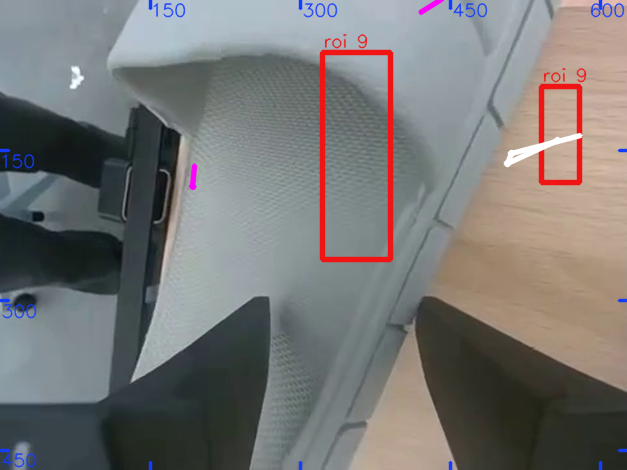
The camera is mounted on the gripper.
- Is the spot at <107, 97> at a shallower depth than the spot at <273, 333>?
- no
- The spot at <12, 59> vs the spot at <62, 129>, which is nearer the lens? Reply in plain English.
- Going with the spot at <62, 129>.
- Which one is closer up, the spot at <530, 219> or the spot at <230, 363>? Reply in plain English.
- It's the spot at <230, 363>.
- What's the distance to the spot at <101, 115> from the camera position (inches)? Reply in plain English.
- Maybe 55.9in.
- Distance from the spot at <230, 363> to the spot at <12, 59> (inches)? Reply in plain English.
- Straight line: 77.4in.
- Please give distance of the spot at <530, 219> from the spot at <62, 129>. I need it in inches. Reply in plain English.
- Approximately 36.7in.
